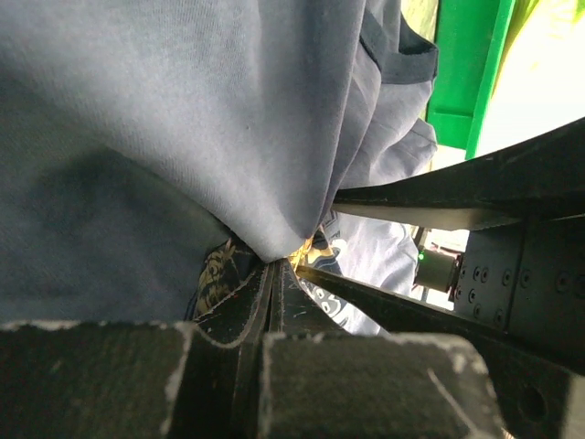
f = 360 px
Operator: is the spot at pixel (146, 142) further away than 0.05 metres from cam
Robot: Yep.
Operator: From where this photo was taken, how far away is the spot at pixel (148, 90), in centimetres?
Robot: ~7.3 centimetres.
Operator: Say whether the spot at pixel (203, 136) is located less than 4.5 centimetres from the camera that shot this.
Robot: Nope.
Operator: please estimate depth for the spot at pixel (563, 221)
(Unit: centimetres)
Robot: ~10.6 centimetres.
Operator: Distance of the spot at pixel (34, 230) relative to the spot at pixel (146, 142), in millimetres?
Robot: ~27 millimetres.
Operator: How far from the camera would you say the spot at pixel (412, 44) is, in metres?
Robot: ~0.214 metres.
